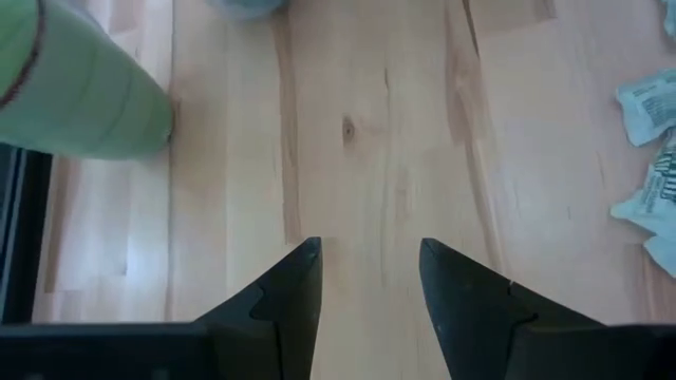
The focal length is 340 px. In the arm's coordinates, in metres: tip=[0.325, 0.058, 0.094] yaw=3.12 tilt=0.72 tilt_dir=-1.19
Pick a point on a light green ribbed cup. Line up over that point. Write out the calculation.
Light green ribbed cup: at (88, 110)
Going straight down, the gripper lands at: (412, 273)
Gap right in the picture ≈ -0.166 m
Gap up in the picture ≈ 0.091 m
Picture right, in the arm's axes = (cos(yaw), sin(yaw)) = (cos(3.12), sin(3.12)) = (-1.000, 0.022)
Picture up, in the arm's axes = (-sin(yaw), cos(yaw)) = (-0.022, -1.000)
Move = gap right × picture right + gap up × picture up = -0.166 × (-1.000, 0.022) + 0.091 × (-0.022, -1.000) = (0.164, -0.095) m
New position = tip + move = (0.325, 0.058) + (0.164, -0.095) = (0.489, -0.037) m
Distance to move = √(0.164² + (-0.095)²) = 0.190 m
Lined up already (within 0.02 m)? 0.190 ≥ 0.02, so no
